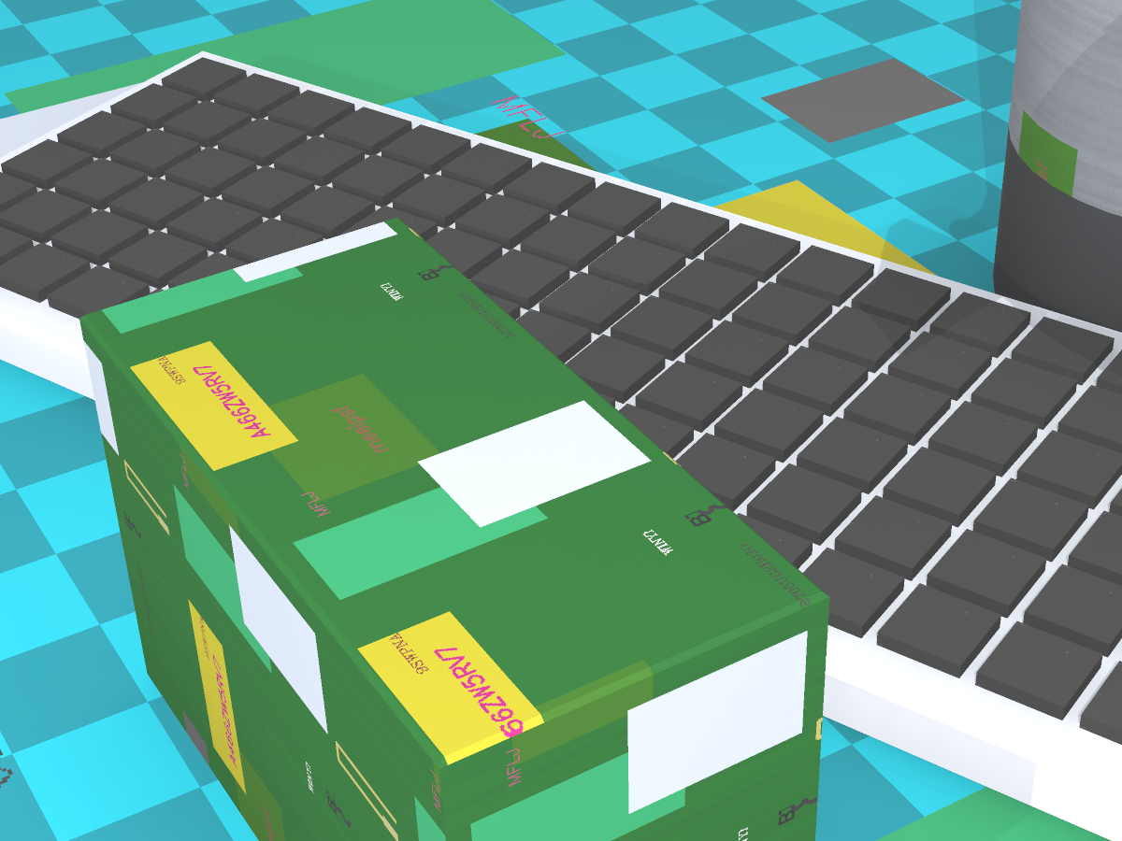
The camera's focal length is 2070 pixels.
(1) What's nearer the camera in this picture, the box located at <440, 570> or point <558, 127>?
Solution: box located at <440, 570>
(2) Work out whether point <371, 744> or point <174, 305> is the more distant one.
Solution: point <174, 305>
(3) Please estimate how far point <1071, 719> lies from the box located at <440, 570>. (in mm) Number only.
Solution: 125
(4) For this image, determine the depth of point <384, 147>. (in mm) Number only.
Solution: 518
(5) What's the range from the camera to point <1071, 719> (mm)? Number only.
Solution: 347
